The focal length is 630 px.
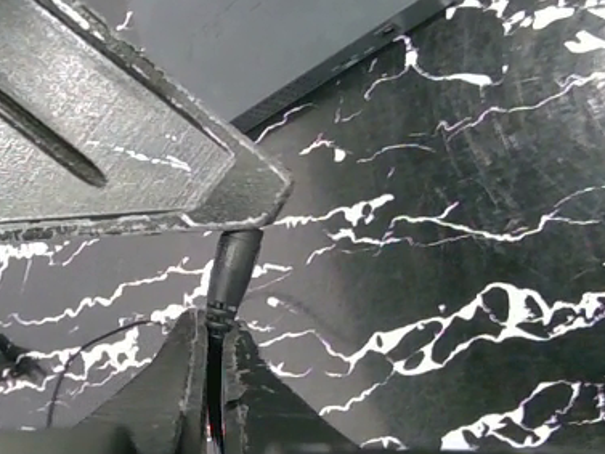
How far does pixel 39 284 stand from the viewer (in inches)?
18.29

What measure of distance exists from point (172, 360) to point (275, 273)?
24.2 cm

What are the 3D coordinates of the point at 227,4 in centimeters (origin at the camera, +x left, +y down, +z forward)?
(4.0, -11.6, 32.8)

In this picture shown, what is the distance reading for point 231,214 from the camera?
0.119 metres

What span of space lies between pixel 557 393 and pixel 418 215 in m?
0.100

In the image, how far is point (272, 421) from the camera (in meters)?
0.085

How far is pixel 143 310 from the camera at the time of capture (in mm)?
408

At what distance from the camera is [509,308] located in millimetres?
290

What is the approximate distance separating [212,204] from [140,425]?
0.049m

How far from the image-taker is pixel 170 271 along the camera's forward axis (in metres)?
0.393

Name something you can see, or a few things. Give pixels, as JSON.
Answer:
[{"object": "thin black cord", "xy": [233, 268]}]

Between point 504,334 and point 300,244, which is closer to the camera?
point 504,334

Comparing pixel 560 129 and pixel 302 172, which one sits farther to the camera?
pixel 302 172

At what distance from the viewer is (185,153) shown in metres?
0.117

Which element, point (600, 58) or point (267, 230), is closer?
point (600, 58)

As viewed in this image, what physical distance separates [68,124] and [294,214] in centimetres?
23.5

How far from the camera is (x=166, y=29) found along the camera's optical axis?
0.351 metres

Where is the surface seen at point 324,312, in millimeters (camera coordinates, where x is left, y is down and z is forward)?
(-11, 46, 338)
